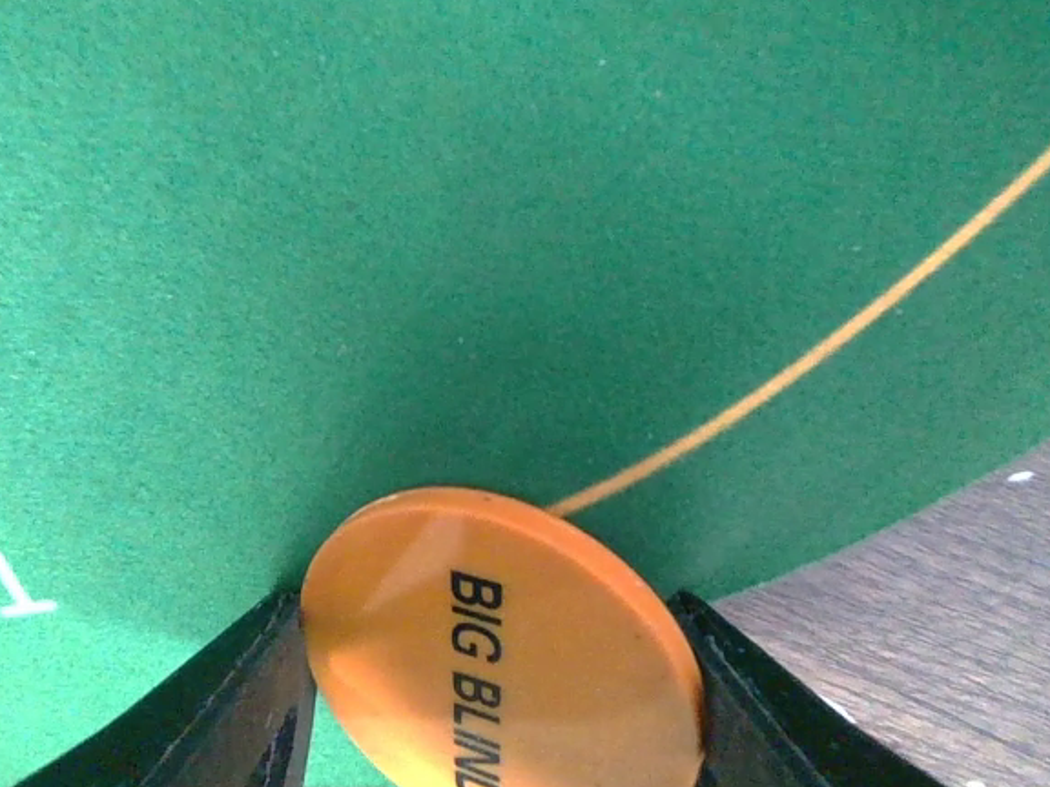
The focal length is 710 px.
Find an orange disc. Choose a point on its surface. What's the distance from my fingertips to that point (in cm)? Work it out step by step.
Where the fingertips would meet: pixel (484, 637), depth ≈ 9.5 cm
Orange disc: pixel (494, 658), depth ≈ 7.9 cm
Ahead = object depth - fingertip depth = 7.9 - 9.5 = -1.6 cm
Right of the fingertips ≈ 0.1 cm
Down from the fingertips ≈ -0.3 cm
Distance = √(ahead² + right² + down²) = √((-1.6)² + 0.1² + (-0.3)²) = 1.6 cm
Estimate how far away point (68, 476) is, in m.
0.085
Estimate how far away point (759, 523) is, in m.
0.088
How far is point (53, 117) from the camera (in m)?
0.067
